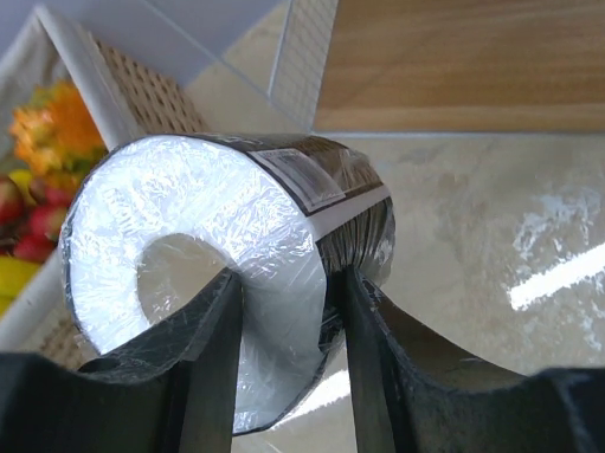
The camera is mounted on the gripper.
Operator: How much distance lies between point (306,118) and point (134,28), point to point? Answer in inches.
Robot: 8.7 in
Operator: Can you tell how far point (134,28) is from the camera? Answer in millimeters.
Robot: 498 mm
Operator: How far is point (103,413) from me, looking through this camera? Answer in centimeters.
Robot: 4.6 cm
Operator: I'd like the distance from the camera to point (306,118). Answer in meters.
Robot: 0.447 m
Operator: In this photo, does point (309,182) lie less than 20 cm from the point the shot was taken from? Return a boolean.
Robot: true
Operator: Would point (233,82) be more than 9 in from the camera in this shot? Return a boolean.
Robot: true
